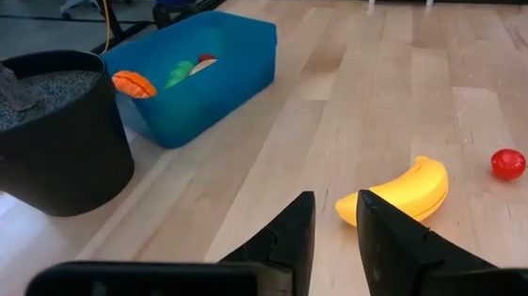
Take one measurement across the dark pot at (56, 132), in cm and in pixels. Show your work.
True span ≈ 14.0 cm
Edges: (67, 50), (67, 216)
Span in the image = 216 − 50 = 166 px
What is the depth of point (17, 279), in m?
0.211
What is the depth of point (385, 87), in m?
0.370
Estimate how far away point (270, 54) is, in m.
0.361
